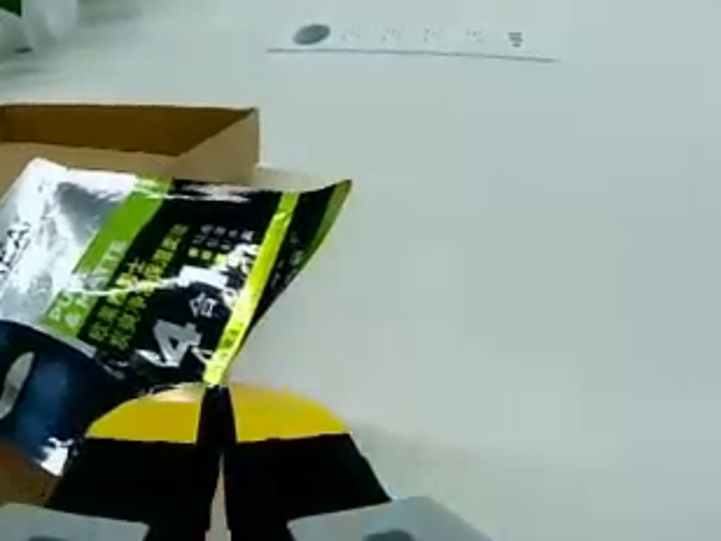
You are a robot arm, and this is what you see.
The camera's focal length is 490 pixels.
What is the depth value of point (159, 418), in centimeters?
Point (159, 418) sits about 8.8 cm away.
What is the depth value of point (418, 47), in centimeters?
Point (418, 47) sits about 43.3 cm away.
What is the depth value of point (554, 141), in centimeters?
Point (554, 141) sits about 34.6 cm away.
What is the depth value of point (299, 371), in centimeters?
Point (299, 371) sits about 26.7 cm away.
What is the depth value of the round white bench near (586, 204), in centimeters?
The round white bench near (586, 204) sits about 31.1 cm away.
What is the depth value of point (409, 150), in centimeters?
Point (409, 150) sits about 35.6 cm away.
